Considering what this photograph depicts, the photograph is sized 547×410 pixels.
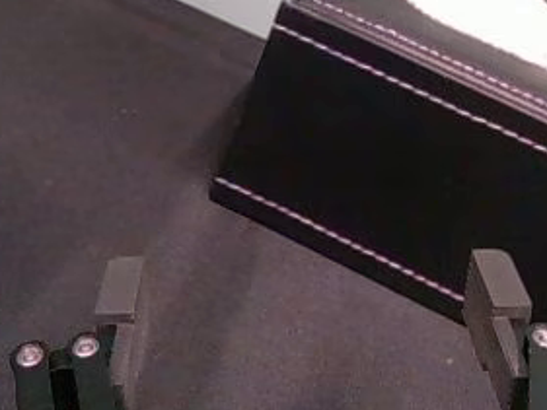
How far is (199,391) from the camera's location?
0.249 meters

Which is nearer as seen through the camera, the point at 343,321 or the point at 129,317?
the point at 129,317

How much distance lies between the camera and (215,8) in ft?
2.346

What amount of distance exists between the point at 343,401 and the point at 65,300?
9.9cm

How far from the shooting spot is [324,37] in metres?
0.259

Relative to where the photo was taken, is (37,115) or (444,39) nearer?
(444,39)

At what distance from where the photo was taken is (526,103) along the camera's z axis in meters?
0.256

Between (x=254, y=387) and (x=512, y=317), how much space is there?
4.32 inches

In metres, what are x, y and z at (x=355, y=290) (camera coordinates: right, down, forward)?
(0.032, 0.033, 0.306)

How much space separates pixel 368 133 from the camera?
27.4cm

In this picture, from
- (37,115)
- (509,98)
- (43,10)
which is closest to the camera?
(509,98)

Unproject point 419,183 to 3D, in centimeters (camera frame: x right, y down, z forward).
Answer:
(5.3, -0.8, 27.9)

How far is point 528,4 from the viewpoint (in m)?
0.301

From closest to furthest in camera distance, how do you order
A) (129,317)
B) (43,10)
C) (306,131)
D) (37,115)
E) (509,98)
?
1. (129,317)
2. (509,98)
3. (306,131)
4. (37,115)
5. (43,10)

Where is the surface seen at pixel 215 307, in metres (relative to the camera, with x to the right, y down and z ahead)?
(-0.021, 0.036, 0.276)

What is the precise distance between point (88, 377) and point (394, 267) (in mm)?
170

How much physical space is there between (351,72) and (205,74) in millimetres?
138

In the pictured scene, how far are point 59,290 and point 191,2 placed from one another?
1.675 ft

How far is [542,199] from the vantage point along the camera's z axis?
0.875 feet

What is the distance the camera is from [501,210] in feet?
0.901

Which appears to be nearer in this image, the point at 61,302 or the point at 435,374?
the point at 61,302

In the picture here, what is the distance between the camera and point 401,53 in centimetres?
25.4

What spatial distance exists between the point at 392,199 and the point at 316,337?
57 mm
